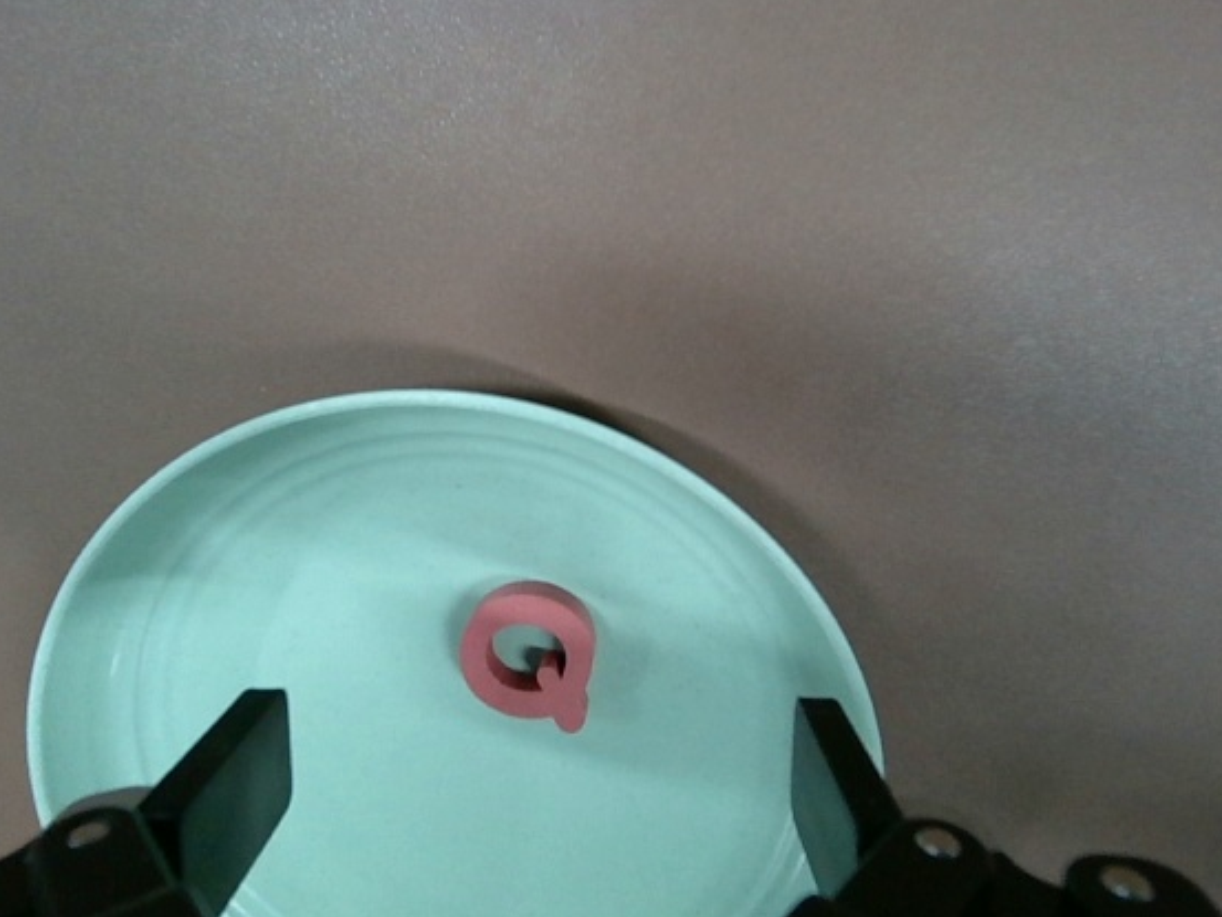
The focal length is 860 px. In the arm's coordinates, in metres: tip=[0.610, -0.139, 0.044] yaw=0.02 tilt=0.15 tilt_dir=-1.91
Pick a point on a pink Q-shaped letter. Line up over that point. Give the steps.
Pink Q-shaped letter: pixel (533, 657)
Spot straight below the gripper: (562, 641)
Gap right in the picture ≈ -0.008 m
Gap up in the picture ≈ -0.007 m
Picture right, in the arm's axes = (cos(yaw), sin(yaw)) = (cos(0.02), sin(0.02)) = (1.000, 0.020)
Picture up, in the arm's axes = (-sin(yaw), cos(yaw)) = (-0.020, 1.000)
Move = gap right × picture right + gap up × picture up = -0.008 × (1.000, 0.020) + (-0.007) × (-0.020, 1.000) = (-0.008, -0.007) m
Target = tip + move = (0.610, -0.139) + (-0.008, -0.007) = (0.602, -0.146) m
Length of the move = √((-0.008)² + (-0.007)²) = 0.011 m
Lined up before moving (within 0.02 m)? 0.011 < 0.02, so yes
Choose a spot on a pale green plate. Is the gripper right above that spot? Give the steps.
Pale green plate: pixel (217, 564)
Spot straight below the gripper: (562, 641)
Gap right in the picture ≈ -0.084 m
Gap up in the picture ≈ 0.018 m
Picture right, in the arm's axes = (cos(yaw), sin(yaw)) = (cos(0.02), sin(0.02)) = (1.000, 0.020)
Picture up, in the arm's axes = (-sin(yaw), cos(yaw)) = (-0.020, 1.000)
Move = gap right × picture right + gap up × picture up = -0.084 × (1.000, 0.020) + 0.018 × (-0.020, 1.000) = (-0.084, 0.016) m
Target = tip + move = (0.610, -0.139) + (-0.084, 0.016) = (0.526, -0.123) m
Length of the move = √((-0.084)² + 0.016²) = 0.086 m
Lined up (within 0.02 m)? 0.086 ≥ 0.02, so no
